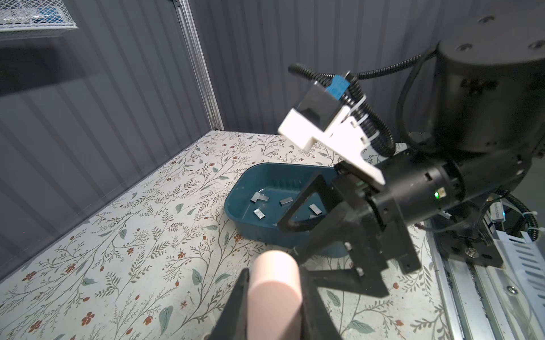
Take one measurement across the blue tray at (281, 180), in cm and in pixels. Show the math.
True size ≈ 16.7 cm
Edge pixels: (256, 240), (291, 164)
Apparent size = √((291 − 256)² + (240 − 164)²) = 84 px
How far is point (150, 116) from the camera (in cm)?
62.0
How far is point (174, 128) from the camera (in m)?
0.70
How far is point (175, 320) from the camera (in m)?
0.27
